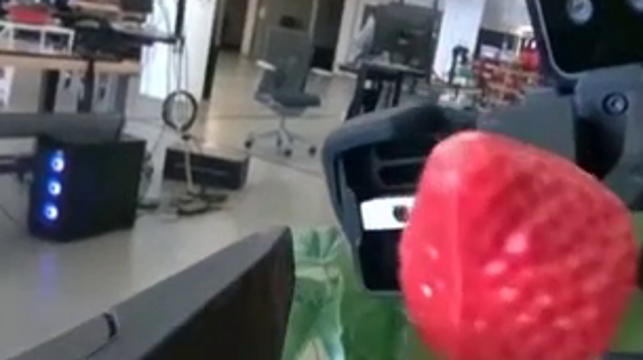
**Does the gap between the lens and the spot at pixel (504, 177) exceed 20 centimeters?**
no

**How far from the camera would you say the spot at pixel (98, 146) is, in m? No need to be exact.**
About 3.74 meters.

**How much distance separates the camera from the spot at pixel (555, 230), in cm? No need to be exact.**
About 8 centimeters.

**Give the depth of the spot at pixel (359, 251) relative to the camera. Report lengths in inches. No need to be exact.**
The camera is 9 inches from the spot at pixel (359, 251).

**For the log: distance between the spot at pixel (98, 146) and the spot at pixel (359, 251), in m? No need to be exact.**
~3.69 meters

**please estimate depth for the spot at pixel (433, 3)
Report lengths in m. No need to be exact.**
Roughly 5.42 meters from the viewpoint.

